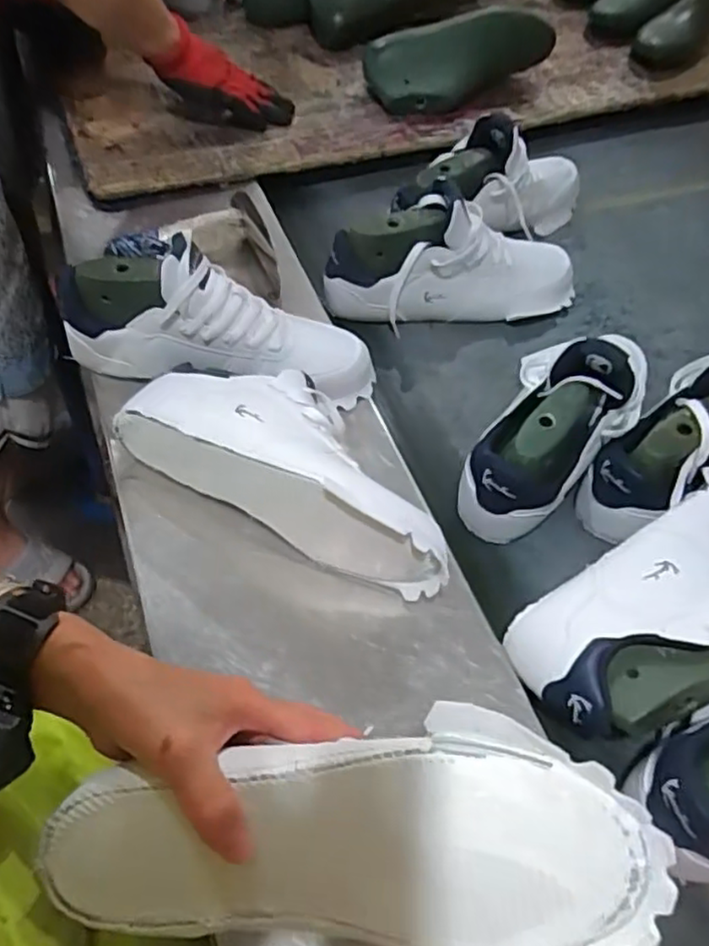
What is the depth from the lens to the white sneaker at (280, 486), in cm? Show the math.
Edges: (128, 399), (447, 582)
True size parallel to the image plane ≈ 28.8 cm
Size in the image = √((447 − 128)² + (582 − 399)²) = 368 px
Focal length ≈ 670 px
Depth = focal length × true size ÷ size in the image = 670 × 28.8 ÷ 368 = 52.4 cm
